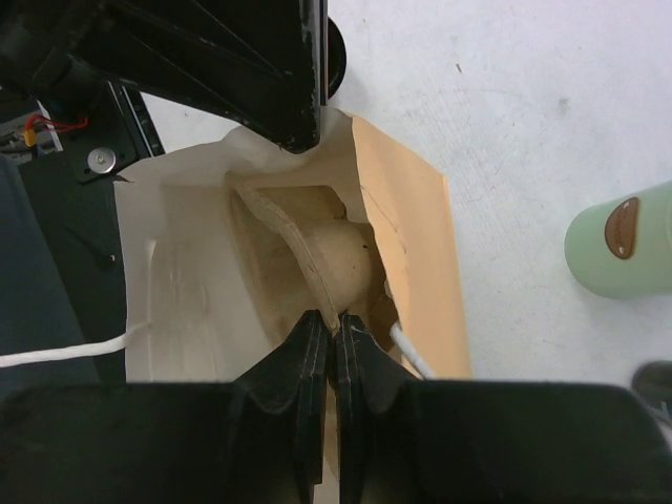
Prompt: How far away does the green cup at (620, 236) sit from the point where this was shot?
1. 632 mm
2. 1077 mm
3. 371 mm
Response: 3.

Prompt: farther from camera: the surface at (534, 205) or the surface at (236, 25)?
1. the surface at (534, 205)
2. the surface at (236, 25)
Response: 1.

Prompt: the surface at (516, 213) further than 300 mm from cam
1. No
2. Yes
Response: 2.

Prompt: What's the distance from my viewpoint to the surface at (338, 356)?
1. 23 mm
2. 214 mm
3. 102 mm
4. 48 mm
Response: 3.

Prompt: depth from camera for the surface at (415, 58)
1. 1034 mm
2. 477 mm
Response: 2.

Prompt: How far is the surface at (628, 125) from me, looking through this camera?
1. 1012 mm
2. 695 mm
3. 328 mm
4. 477 mm
Response: 4.

